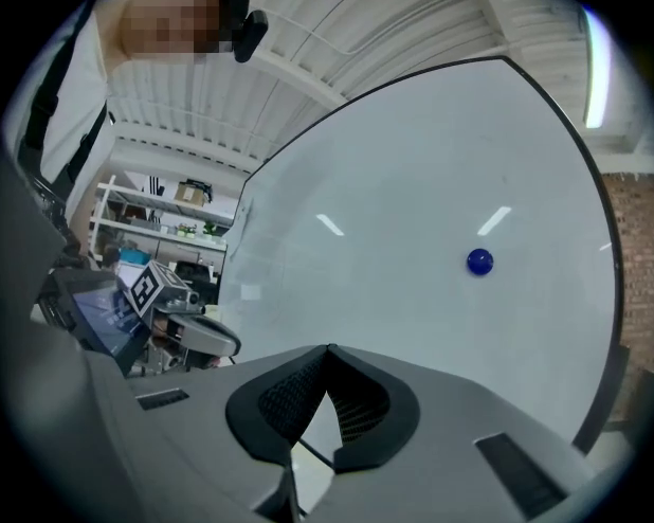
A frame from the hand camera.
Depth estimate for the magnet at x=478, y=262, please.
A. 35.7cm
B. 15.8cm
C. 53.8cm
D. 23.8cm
B
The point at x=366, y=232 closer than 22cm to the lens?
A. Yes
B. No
B
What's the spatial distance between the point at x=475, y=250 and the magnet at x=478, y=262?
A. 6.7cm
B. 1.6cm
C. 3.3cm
B
